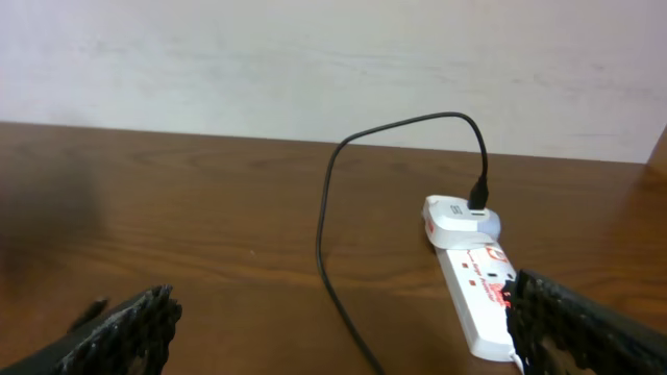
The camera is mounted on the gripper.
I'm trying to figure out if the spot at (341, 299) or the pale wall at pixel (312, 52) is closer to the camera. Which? The spot at (341, 299).
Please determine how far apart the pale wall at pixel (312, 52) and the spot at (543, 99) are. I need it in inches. Roughly 15.6 in.
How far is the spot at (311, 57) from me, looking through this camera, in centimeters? Roughly 54.5 cm.
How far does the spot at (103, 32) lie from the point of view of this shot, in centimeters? Roughly 54.1 cm.
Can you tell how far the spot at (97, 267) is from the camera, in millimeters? Roughly 329 mm.
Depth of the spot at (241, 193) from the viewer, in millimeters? Roughly 454 mm.
